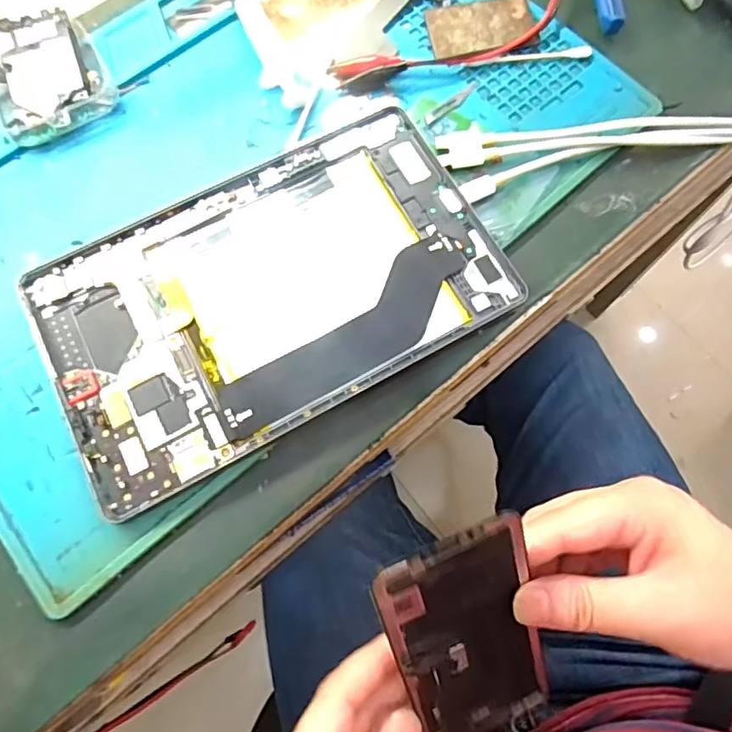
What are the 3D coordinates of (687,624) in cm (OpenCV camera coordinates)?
(12.7, 10.2, 22.3)

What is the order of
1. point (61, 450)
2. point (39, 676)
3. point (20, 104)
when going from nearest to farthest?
1. point (39, 676)
2. point (61, 450)
3. point (20, 104)

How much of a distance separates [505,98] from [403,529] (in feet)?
1.30

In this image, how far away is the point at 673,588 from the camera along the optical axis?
0.743ft

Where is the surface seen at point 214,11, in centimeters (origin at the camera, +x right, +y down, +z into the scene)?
(-8.6, -20.3, 32.1)

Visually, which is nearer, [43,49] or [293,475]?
[293,475]

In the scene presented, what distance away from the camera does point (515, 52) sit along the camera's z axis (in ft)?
1.01

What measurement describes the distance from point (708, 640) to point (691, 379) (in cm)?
94.3

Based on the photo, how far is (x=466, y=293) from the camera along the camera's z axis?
0.27 m

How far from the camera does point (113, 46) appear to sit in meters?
0.32

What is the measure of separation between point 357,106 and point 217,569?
0.788 ft

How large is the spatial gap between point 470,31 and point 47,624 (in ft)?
1.16

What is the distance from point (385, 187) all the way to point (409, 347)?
8.6cm

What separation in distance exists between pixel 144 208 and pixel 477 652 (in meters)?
0.27

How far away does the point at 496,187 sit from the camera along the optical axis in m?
0.28

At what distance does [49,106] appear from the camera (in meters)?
0.29

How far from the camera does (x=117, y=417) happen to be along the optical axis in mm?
258

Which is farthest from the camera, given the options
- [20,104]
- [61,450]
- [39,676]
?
[20,104]

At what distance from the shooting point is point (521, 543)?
241 mm

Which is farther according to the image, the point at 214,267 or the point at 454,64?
the point at 454,64

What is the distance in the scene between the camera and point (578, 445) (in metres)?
0.52

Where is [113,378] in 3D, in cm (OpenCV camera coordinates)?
(-11.3, 0.5, 26.4)
